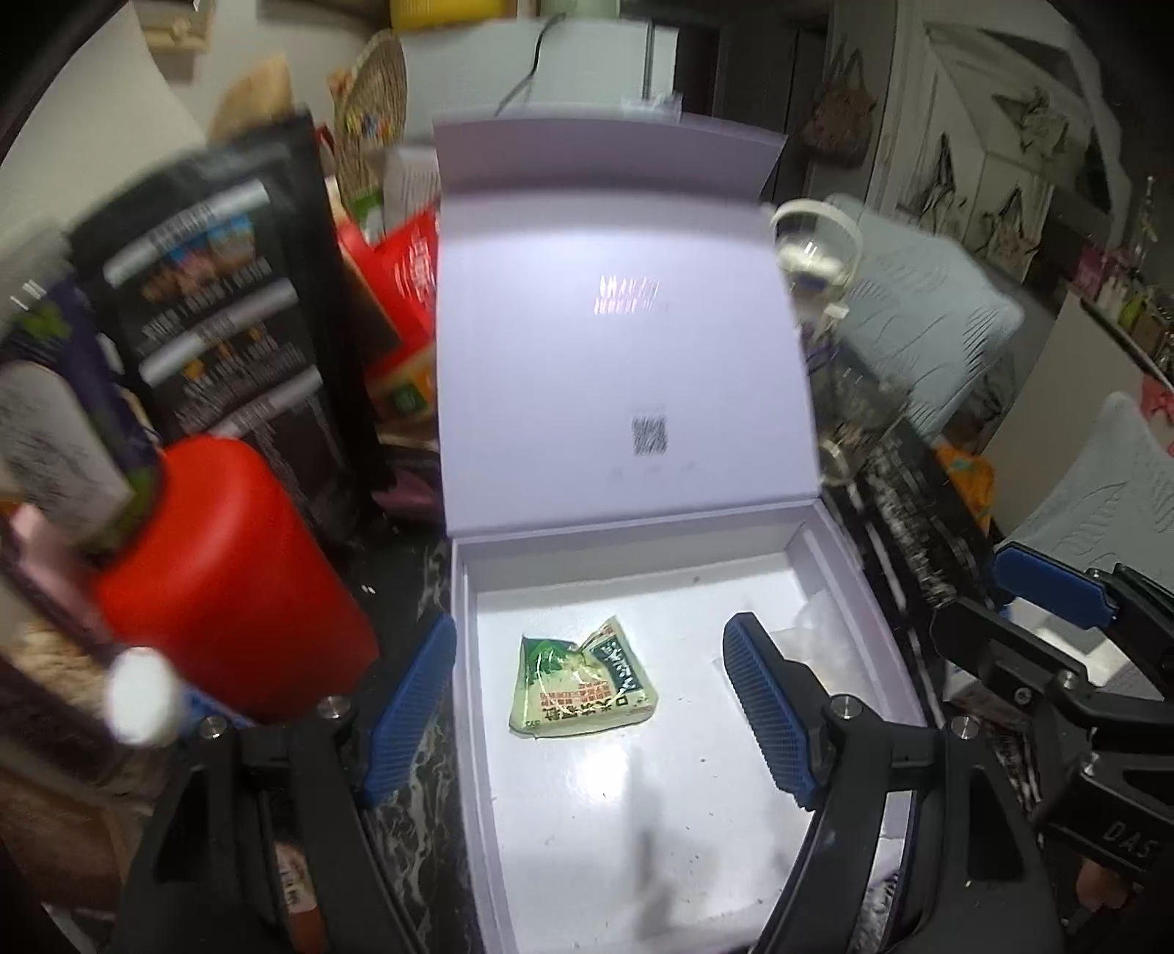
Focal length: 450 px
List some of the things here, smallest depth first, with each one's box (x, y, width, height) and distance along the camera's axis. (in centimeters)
red plastic container: [95, 435, 283, 287], 11.2 cm
red food package: [338, 206, 99, 215], 20.9 cm
green snack packet: [510, 617, 147, 120], 22.0 cm
white cardboard box: [437, 117, 484, 837], 24.0 cm
clear plastic bag: [770, 590, 114, 126], 25.1 cm

